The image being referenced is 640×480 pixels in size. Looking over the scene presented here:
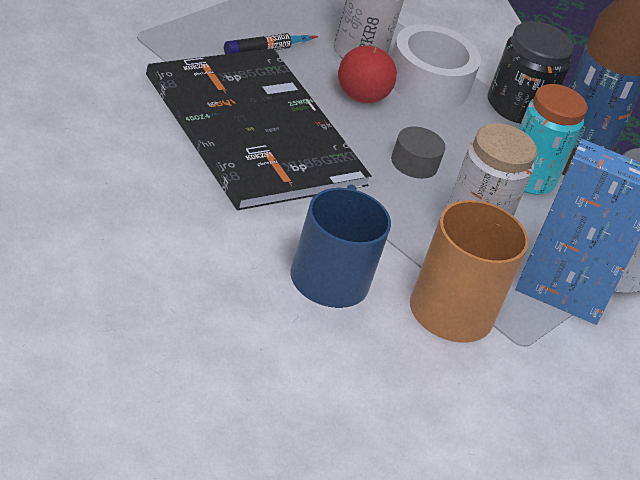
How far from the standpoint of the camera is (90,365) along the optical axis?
1.249 metres

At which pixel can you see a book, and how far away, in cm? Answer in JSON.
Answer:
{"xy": [256, 127], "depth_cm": 153.2}

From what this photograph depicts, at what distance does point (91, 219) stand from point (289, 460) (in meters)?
0.337

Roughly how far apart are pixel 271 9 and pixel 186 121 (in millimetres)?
289

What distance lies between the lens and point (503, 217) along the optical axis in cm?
136.7

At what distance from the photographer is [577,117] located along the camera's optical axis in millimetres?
1509

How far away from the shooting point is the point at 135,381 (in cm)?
124.7

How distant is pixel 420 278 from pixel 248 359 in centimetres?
19.5

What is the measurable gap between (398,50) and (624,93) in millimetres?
273

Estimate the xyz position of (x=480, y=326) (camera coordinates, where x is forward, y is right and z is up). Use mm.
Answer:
(1366, 156, -84)

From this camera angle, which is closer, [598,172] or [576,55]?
[598,172]

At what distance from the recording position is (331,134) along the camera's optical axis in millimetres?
1553

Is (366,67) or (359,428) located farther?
(366,67)

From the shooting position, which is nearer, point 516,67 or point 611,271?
point 611,271

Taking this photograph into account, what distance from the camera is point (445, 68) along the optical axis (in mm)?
1722

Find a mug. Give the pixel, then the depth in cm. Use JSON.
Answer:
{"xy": [464, 280], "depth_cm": 132.2}

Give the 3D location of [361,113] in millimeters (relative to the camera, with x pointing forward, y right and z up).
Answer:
(1620, 48, 146)

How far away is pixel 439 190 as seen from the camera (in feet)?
5.073

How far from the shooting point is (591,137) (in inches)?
62.19
